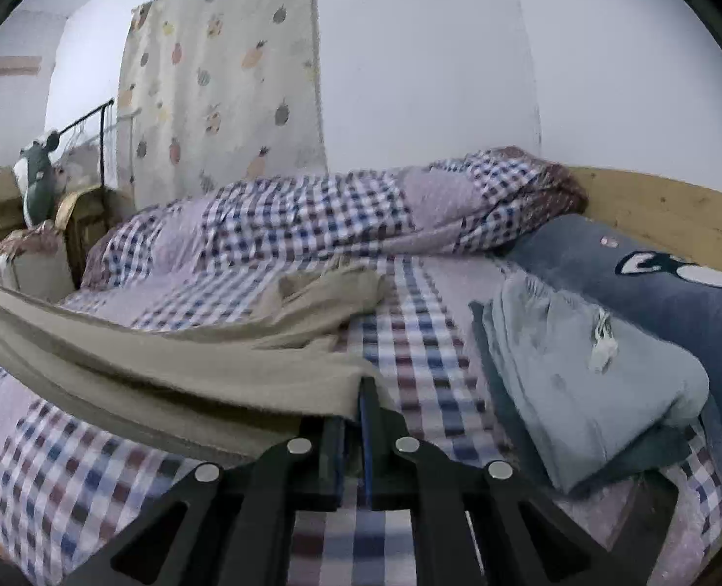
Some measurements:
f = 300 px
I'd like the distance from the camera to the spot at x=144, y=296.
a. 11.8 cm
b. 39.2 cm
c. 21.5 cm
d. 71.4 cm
d
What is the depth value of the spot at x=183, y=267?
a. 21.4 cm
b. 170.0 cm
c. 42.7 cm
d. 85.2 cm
d
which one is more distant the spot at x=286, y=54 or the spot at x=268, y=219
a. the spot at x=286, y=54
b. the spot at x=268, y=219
a
